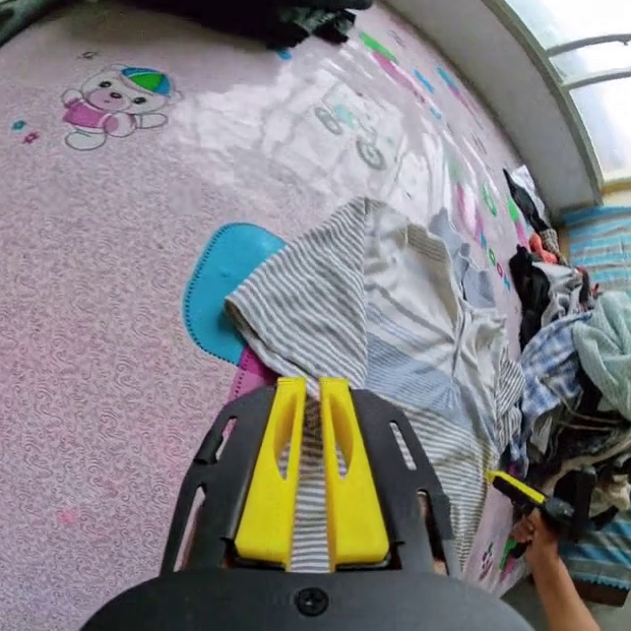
Query: Next, the distance between point (515, 380) and point (505, 227). I need it in cm. Digits only.
Result: 55.7
Query: Check whether point (231, 154) lies at a greater depth than point (505, 227). (yes/no)
Result: No.
Query: Identify the one closer to the camera: point (228, 255) or point (128, 229).
Result: point (128, 229)
Query: Between point (89, 189) and point (515, 380), which is at greater depth?
Result: point (515, 380)
Query: Tell me how far into the scene point (424, 233) sits, measured from the camera. I need it in cm. Digits only.
Result: 42.6
